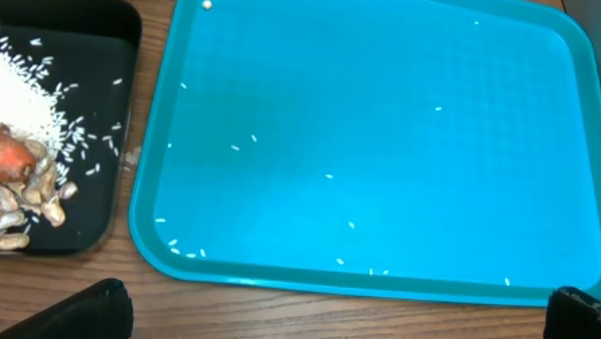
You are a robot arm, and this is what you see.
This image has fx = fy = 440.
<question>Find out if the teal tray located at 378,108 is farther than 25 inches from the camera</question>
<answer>No.</answer>
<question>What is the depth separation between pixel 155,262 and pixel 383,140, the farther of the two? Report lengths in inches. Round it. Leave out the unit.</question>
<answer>3</answer>
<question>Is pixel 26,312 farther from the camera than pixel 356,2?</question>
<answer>No.</answer>
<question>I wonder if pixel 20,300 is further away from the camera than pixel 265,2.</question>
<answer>No.</answer>
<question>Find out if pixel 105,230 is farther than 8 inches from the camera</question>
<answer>Yes.</answer>
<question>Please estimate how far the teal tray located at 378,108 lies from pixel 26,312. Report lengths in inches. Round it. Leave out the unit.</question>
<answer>11</answer>
